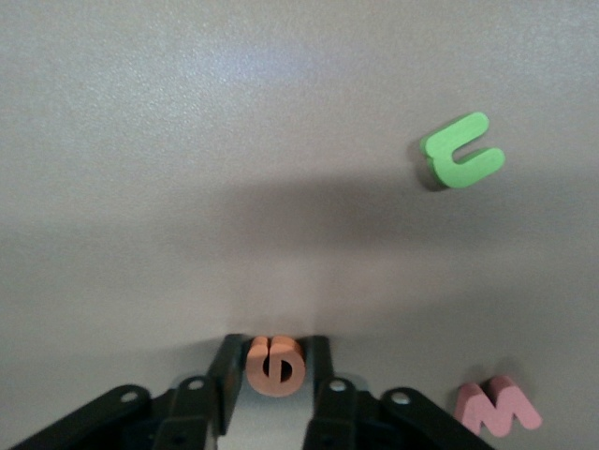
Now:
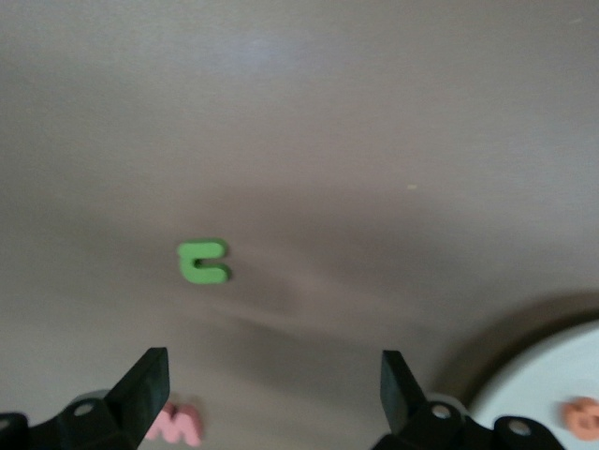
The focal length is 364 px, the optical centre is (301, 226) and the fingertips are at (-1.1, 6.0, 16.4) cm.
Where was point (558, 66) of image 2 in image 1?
out of view
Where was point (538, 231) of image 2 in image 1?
out of view
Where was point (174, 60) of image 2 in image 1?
out of view
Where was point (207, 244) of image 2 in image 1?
[464, 119]
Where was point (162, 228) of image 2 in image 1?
[386, 135]
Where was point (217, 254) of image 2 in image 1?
[483, 128]
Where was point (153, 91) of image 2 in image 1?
out of view
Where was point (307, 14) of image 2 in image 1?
out of view
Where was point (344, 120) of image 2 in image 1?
out of view
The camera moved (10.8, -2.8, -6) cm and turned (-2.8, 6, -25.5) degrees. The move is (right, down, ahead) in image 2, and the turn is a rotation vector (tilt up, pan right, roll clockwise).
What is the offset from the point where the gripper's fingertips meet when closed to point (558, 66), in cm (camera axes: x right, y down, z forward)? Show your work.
In image 1: out of view, so can't triangulate
Estimated depth ~ 17.7 cm
Right of the camera ~ 12.6 cm
Down from the camera ~ -7.9 cm
Offset = (right, down, depth) - fingertips = (12.6, -7.9, 17.7) - (-1.1, 6.0, 16.4) = (13.7, -13.9, 1.3) cm
Would closing now pinch that exact spot? no
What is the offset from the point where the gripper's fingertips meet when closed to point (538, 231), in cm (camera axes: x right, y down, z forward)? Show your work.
In image 1: out of view, so can't triangulate
Estimated depth ~ 19.8 cm
Right of the camera ~ 13.1 cm
Down from the camera ~ 0.2 cm
Offset = (right, down, depth) - fingertips = (13.1, 0.2, 19.8) - (-1.1, 6.0, 16.4) = (14.2, -5.8, 3.4) cm
Would closing now pinch that exact spot? no
